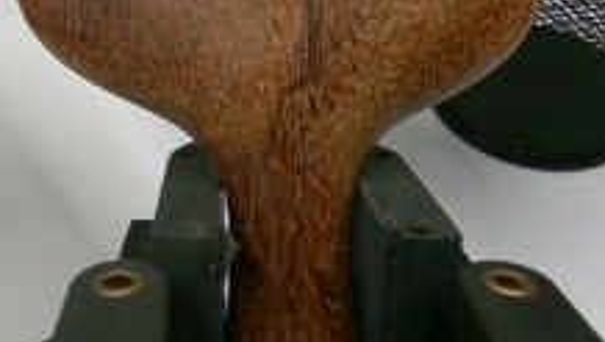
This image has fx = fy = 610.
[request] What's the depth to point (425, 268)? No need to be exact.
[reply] 72 millimeters
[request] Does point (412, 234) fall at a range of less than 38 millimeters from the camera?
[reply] no
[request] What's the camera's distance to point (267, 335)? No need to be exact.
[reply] 76 millimeters
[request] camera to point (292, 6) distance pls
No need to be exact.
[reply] 77 millimeters
